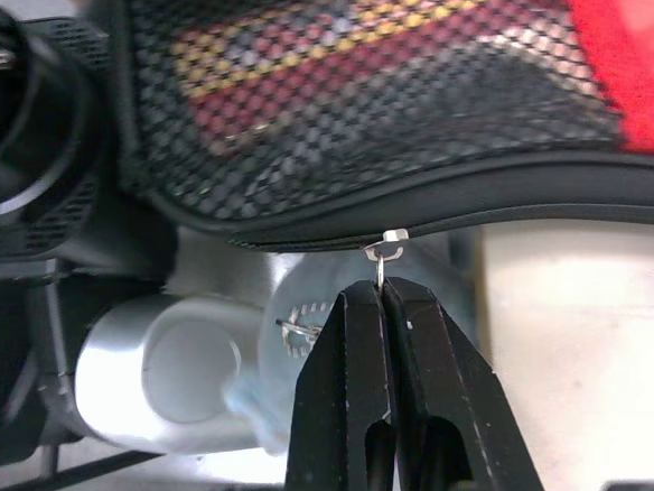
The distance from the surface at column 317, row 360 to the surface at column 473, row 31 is 3.8 inches.
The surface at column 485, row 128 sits 4.0 inches from the camera.
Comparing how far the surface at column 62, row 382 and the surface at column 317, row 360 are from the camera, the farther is the surface at column 62, row 382.
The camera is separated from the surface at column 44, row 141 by 5.9 inches.
